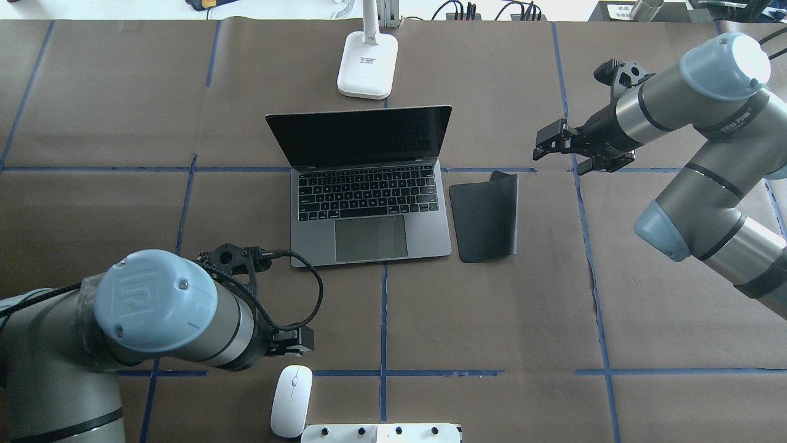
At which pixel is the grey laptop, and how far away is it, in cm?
(382, 171), 88.9 cm
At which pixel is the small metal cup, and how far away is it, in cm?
(645, 10), 107.7 cm
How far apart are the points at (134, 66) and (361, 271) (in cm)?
71.5
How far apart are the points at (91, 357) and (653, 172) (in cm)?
98.3
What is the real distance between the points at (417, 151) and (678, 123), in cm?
47.7
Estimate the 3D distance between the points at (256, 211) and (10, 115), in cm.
59.9
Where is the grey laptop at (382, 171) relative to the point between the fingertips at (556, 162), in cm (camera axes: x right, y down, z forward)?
-31.1, 0.0, 13.0
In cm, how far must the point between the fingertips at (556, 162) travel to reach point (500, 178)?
14.7
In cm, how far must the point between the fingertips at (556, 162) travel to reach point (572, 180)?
15.8
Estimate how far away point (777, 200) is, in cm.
88.3
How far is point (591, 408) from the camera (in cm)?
73.9
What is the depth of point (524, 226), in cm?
85.8
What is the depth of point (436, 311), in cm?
79.6
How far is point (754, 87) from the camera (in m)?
0.46
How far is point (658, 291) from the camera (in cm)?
81.7
